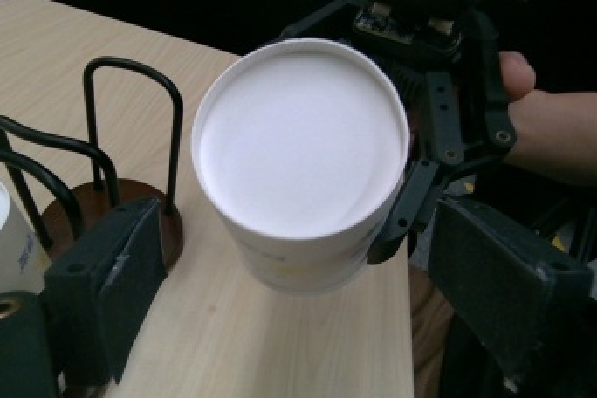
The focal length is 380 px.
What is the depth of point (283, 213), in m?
0.092
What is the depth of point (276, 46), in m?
0.100
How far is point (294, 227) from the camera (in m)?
0.090
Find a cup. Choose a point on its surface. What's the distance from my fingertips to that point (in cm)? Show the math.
Where the fingertips would meet: pixel (292, 219), depth ≈ 11.4 cm
Cup: pixel (299, 142), depth ≈ 9.6 cm
Ahead = object depth - fingertip depth = 9.6 - 11.4 = -1.8 cm
Right of the fingertips ≈ 0.0 cm
Down from the fingertips ≈ -2.1 cm
Total distance = sqrt(ahead^2 + right^2 + down^2) = sqrt((-1.8)^2 + 0.0^2 + (-2.1)^2) = 2.8 cm
